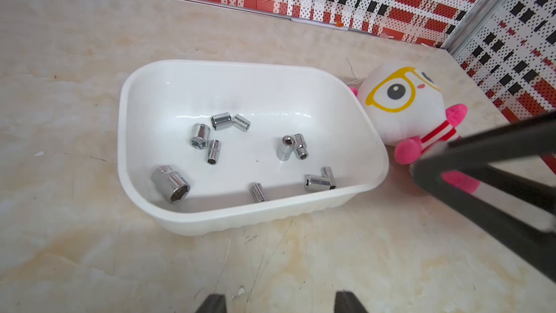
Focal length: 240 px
Q1. What depth does the camera see the small chrome socket near (221, 121) at? (in mm) A rough figure will do.
A1. About 279 mm.

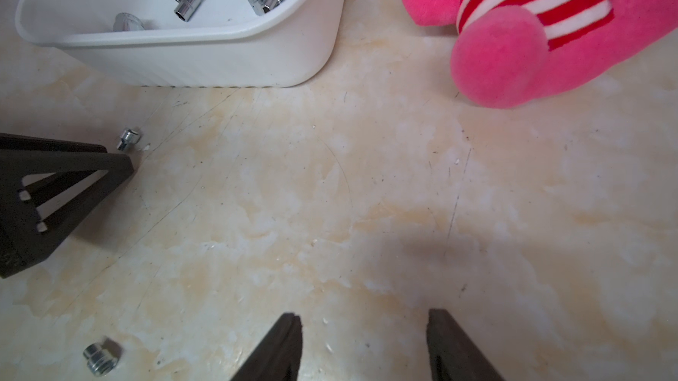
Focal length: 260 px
Q2. What depth does the camera see the short socket near (188, 6) at? (in mm) A rough figure will do.
A2. About 250 mm.

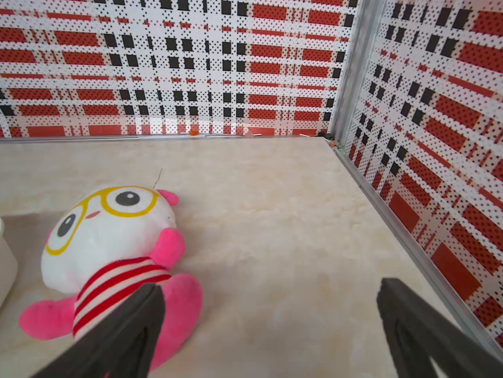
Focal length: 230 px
Q3. What depth does the camera see the plush doll near (114, 246) at? (in mm) A rough figure will do.
A3. About 210 mm.

